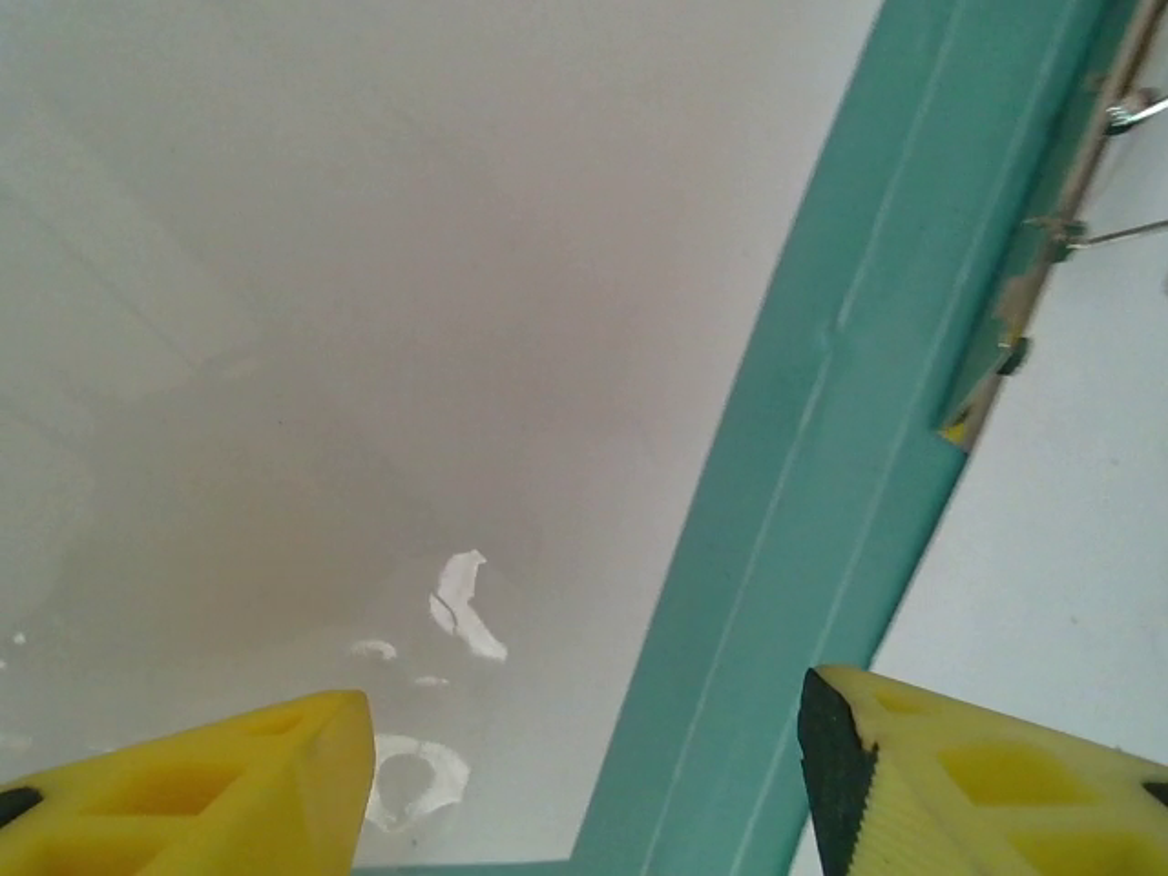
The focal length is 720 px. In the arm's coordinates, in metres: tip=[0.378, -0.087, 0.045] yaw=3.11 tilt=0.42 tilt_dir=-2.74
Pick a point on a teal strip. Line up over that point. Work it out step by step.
Teal strip: pixel (829, 475)
Going straight down, the gripper lands at: (517, 601)
Offset right in the image ≈ 0.061 m
Offset up in the image ≈ 0.015 m
Image right, in the arm's axes = (cos(yaw), sin(yaw)) = (cos(3.11), sin(3.11)) = (-1.000, 0.032)
Image up, in the arm's axes = (-sin(yaw), cos(yaw)) = (-0.032, -1.000)
Move = offset right × image right + offset up × image up = 0.061 × (-1.000, 0.032) + 0.015 × (-0.032, -1.000) = (-0.061, -0.013) m
Goal = tip + move = (0.378, -0.087) + (-0.061, -0.013) = (0.317, -0.100) m
Length of the move = √((-0.061)² + (-0.013)²) = 0.062 m
Lined up already (within 0.02 m)? 0.062 ≥ 0.02, so no
